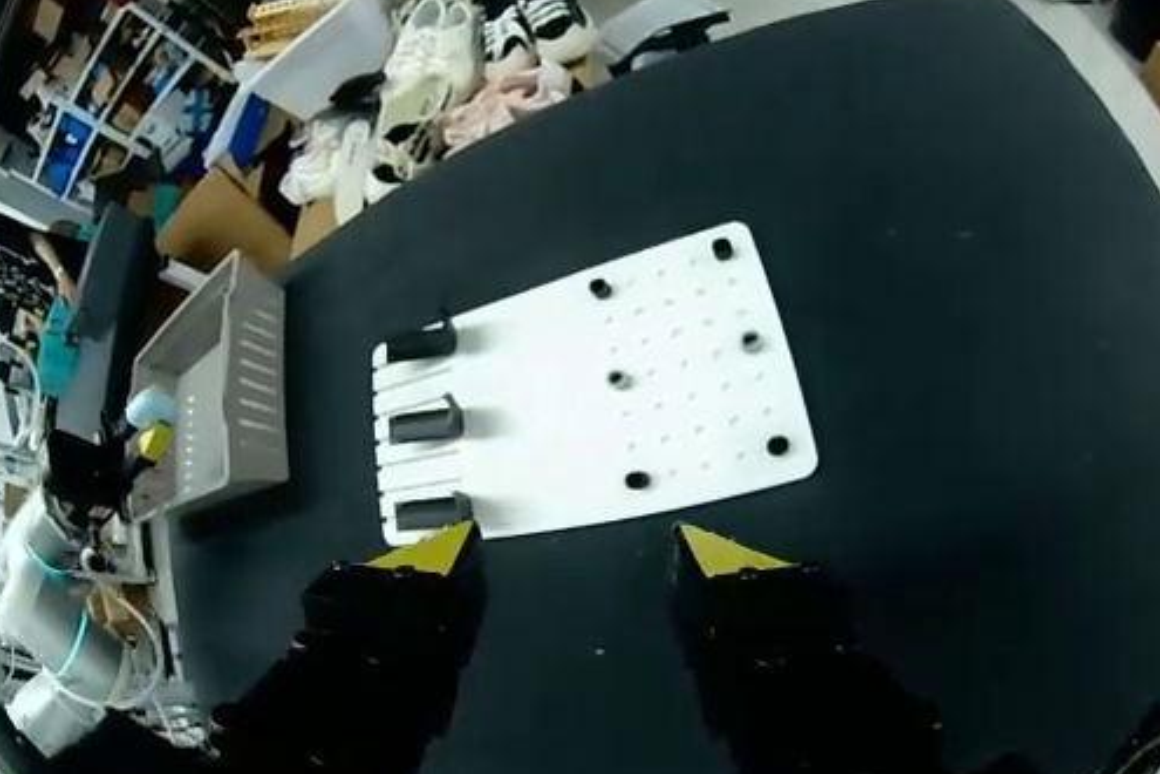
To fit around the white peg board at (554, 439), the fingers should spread 16 cm.
